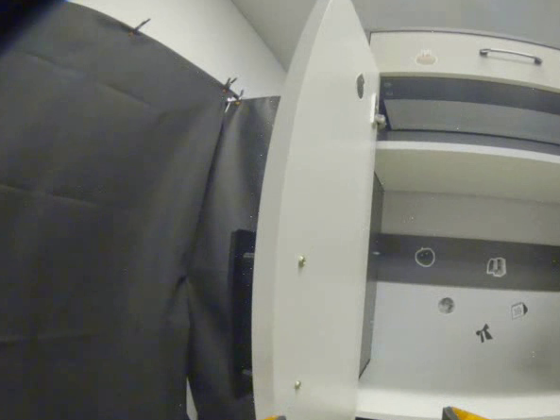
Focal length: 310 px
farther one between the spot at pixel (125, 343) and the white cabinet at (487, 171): The spot at pixel (125, 343).
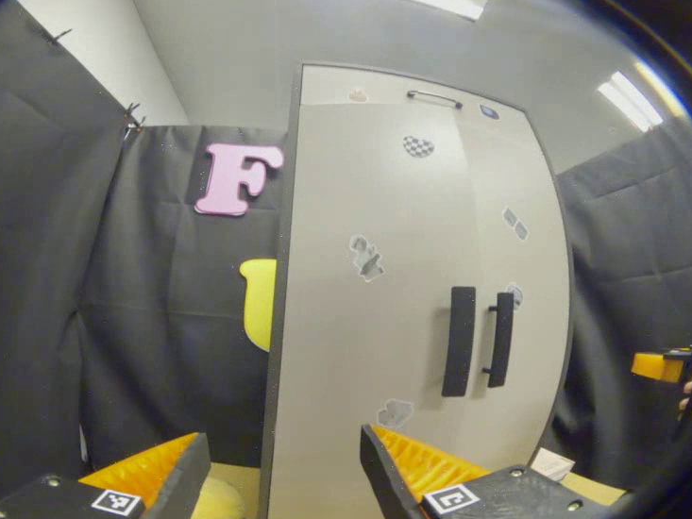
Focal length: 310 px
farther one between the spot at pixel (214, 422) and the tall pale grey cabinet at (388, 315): The spot at pixel (214, 422).
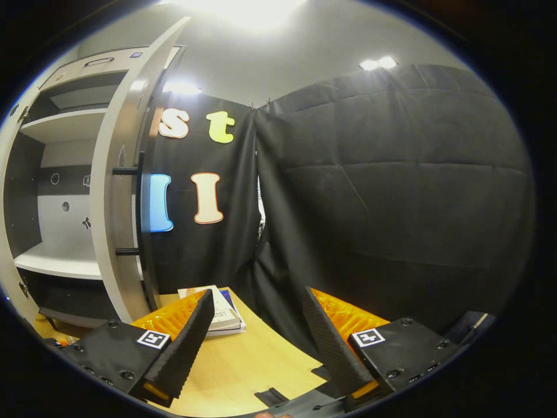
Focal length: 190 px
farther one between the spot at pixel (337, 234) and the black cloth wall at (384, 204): The spot at pixel (337, 234).
